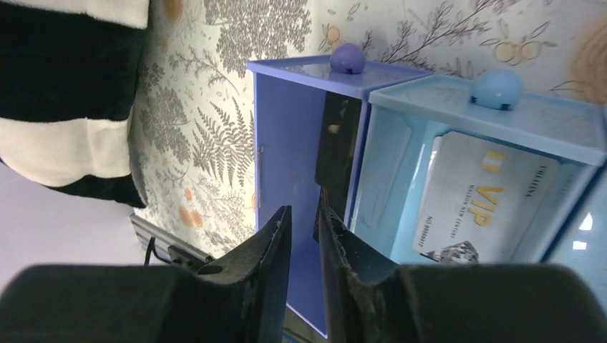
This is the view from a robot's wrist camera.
**Question:** How far into the scene is the purple bin at (286, 143), counting from the camera?
**Answer:** It's roughly 8.2 in from the lens.

**Question:** For this image, determine the depth of the tray at (300, 70).
**Answer:** I'd say 6.1 in.

**Question:** Along the viewing direction, how far away is the surface at (95, 52)?
**Answer:** Somewhere near 11.3 in.

**Question:** Distance of the purple bin at (286, 143) relative to the tray at (300, 70)?
**Answer:** I'd say 2.4 in.

**Question:** Measure the surface at (127, 121) to the surface at (245, 91), straight line.
**Answer:** Roughly 7.9 in in a straight line.

**Question:** Compute the depth of the surface at (245, 91) in camera coordinates.
**Answer:** Estimated at 11.5 in.

**Question:** Tell me the distance from the viewpoint to the surface at (85, 129).
**Answer:** About 14.6 in from the camera.

